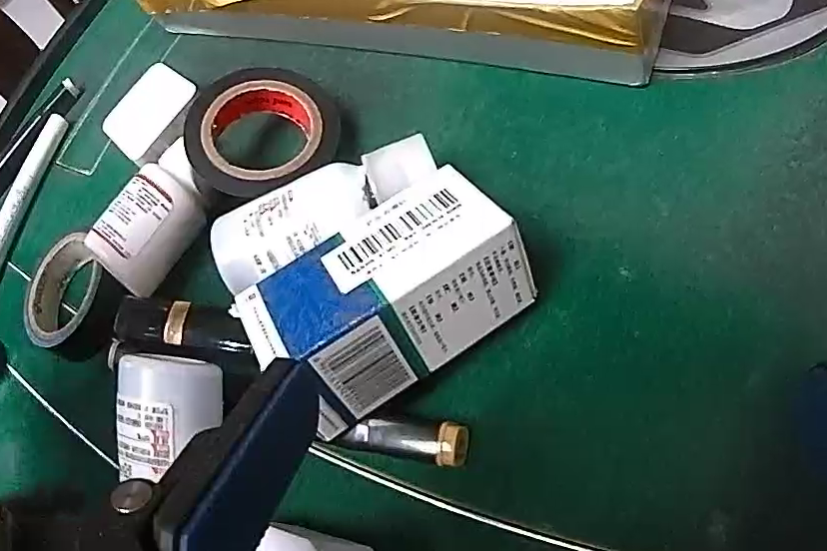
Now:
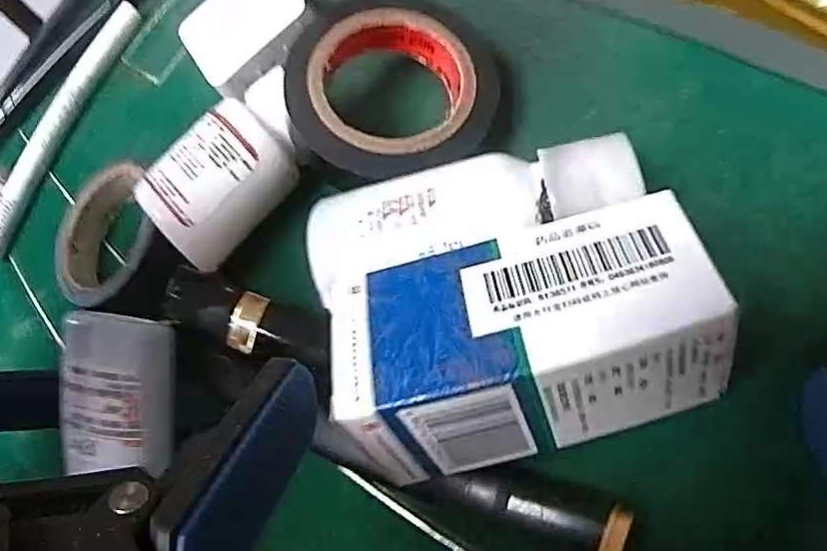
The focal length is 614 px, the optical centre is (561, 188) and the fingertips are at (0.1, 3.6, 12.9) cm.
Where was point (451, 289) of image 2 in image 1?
[319, 273]
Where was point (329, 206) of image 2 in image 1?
[222, 219]
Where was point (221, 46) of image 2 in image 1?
[133, 129]
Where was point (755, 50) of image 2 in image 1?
[526, 59]
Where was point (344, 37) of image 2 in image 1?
[223, 104]
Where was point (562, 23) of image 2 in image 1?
[390, 72]
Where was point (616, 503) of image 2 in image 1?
[444, 418]
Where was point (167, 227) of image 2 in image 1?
[111, 262]
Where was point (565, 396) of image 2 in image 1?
[419, 318]
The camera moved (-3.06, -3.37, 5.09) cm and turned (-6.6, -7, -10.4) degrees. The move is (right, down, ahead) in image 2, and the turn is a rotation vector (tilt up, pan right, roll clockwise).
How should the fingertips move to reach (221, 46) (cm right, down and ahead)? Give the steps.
Match in image 1: (133, 129)
Lens distortion: too large to triangulate
Depth by eye: about 19.3 cm
Right of the camera: about -12.3 cm
Down from the camera: about -5.1 cm
From the fingertips = (right, down, depth) - fingertips = (-12.3, -5.1, 19.3) - (0.1, 3.6, 12.9) = (-12.4, -8.7, 6.4) cm
Would closing now pinch that exact spot? no
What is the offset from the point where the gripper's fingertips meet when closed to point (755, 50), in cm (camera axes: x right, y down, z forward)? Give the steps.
Match in image 1: (526, 59)
Lens distortion: too large to triangulate
Depth by eye: about 16.7 cm
Right of the camera: about 5.6 cm
Down from the camera: about -4.0 cm
From the fingertips = (right, down, depth) - fingertips = (5.6, -4.0, 16.7) - (0.1, 3.6, 12.9) = (5.5, -7.6, 3.8) cm
Would closing now pinch that exact spot? no
